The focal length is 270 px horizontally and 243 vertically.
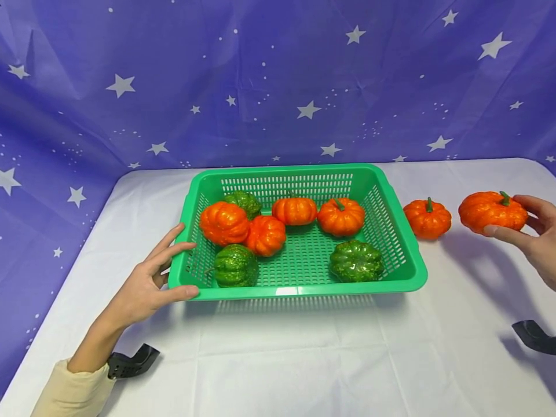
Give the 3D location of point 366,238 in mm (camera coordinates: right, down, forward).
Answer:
(160, 60, 498)

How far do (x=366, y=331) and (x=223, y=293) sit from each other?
229 mm

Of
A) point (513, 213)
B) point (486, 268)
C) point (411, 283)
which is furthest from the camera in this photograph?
point (486, 268)

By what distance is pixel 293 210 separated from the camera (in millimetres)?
473

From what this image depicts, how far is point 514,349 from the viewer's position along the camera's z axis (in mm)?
394

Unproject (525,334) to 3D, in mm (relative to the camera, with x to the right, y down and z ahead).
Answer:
(319, 181, 357)

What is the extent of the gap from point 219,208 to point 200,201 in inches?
3.00

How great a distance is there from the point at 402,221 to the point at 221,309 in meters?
0.322

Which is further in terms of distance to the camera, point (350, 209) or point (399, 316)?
point (350, 209)

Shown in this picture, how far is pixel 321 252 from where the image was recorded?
49.8 centimetres

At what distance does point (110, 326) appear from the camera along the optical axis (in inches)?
12.66

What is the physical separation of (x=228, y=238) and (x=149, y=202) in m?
0.277

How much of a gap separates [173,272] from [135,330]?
150mm

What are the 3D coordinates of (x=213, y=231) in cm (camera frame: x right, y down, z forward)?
(-10.3, 4.1, 42.8)

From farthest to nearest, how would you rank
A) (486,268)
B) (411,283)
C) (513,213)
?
(486,268) → (513,213) → (411,283)

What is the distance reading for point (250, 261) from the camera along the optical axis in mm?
418

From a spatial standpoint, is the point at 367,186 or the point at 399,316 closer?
the point at 399,316

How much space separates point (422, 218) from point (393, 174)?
192mm

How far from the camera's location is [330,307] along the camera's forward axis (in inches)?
17.23

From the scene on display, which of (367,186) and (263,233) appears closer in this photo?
(263,233)

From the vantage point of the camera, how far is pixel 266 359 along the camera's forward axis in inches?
15.15

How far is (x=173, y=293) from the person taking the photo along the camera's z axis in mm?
333

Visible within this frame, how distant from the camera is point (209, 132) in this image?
1.921 feet
